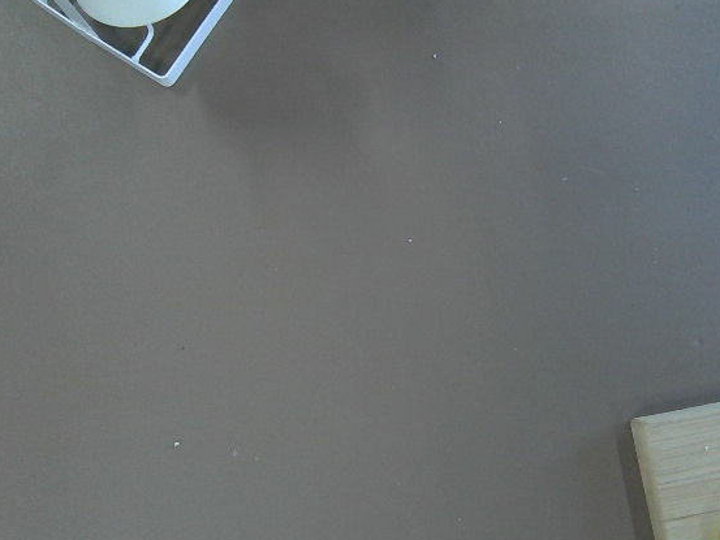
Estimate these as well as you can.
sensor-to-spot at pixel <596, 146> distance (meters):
0.421
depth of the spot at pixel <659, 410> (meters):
0.398
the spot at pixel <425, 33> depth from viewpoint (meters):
0.429
